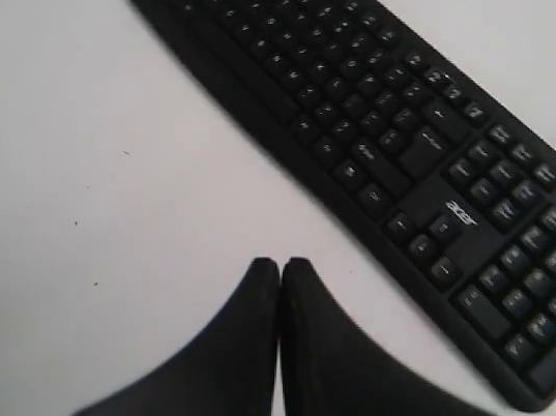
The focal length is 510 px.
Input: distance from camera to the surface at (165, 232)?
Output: Estimated at 377 mm.
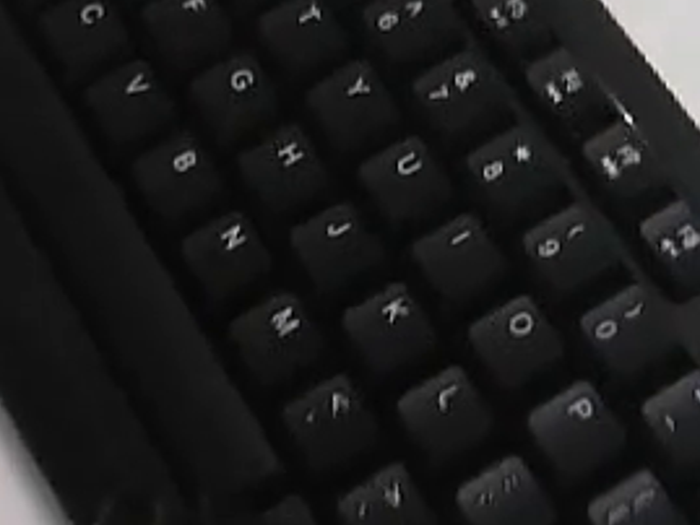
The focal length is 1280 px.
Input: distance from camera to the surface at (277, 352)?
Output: Estimated at 241 mm.
